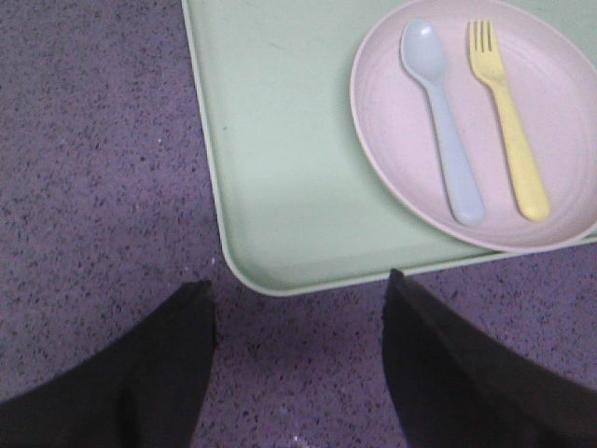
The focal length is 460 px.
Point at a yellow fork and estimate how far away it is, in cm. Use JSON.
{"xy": [534, 205], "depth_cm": 30.8}
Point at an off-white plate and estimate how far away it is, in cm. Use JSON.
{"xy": [552, 78], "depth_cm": 35.0}
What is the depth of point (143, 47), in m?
0.31
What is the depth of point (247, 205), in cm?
28.6
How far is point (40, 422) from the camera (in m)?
0.06
